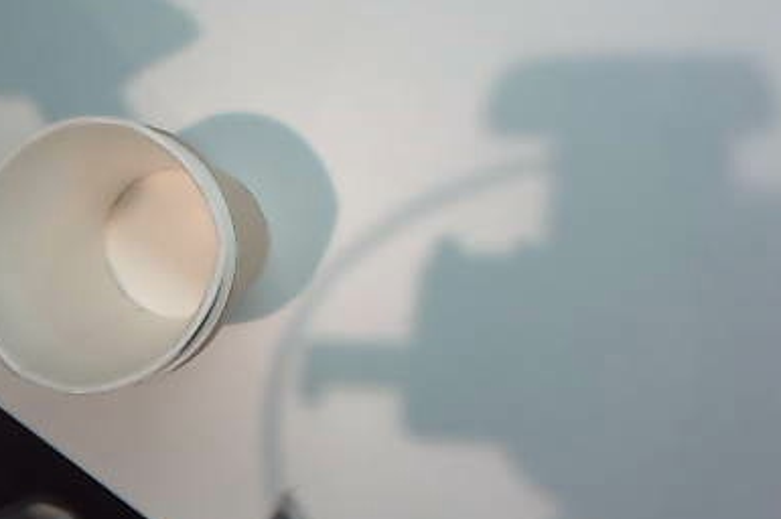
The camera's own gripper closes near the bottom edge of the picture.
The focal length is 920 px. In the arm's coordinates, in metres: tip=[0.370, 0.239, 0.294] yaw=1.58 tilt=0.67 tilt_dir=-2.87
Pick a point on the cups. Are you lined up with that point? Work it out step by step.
Cups: at (106, 252)
Where the gripper would land if it went straight down: (383, 318)
Gap right in the picture ≈ -0.097 m
Gap up in the picture ≈ 0.023 m
Picture right, in the arm's axes = (cos(yaw), sin(yaw)) = (cos(1.58), sin(1.58)) = (-0.009, 1.000)
Picture up, in the arm's axes = (-sin(yaw), cos(yaw)) = (-1.000, -0.009)
Move = gap right × picture right + gap up × picture up = -0.097 × (-0.009, 1.000) + 0.023 × (-1.000, -0.009) = (-0.022, -0.097) m
New position = tip + move = (0.370, 0.239) + (-0.022, -0.097) = (0.348, 0.142) m
Distance to move = √((-0.022)² + (-0.097)²) = 0.099 m
Lined up (within 0.02 m)? 0.099 ≥ 0.02, so no
